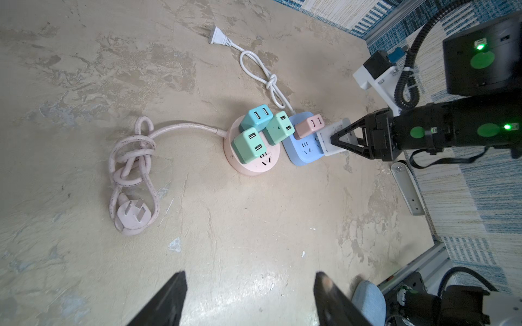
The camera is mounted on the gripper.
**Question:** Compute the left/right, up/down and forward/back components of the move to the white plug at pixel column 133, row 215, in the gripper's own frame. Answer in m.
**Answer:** The hand-frame displacement from the fingertips to the white plug at pixel column 133, row 215 is 0.136 meters left, 0.066 meters down and 0.104 meters forward.

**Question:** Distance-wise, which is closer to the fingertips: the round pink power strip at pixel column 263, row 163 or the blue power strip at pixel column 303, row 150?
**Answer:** closer: the round pink power strip

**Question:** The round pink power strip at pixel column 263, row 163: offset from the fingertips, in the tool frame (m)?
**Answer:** It's 0.026 meters right, 0.062 meters down and 0.215 meters forward.

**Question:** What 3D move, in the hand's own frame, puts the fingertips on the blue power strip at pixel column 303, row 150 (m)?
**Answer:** The TCP reaches the blue power strip at pixel column 303, row 150 after a tool-frame translation of 0.109 meters right, 0.062 meters down and 0.269 meters forward.

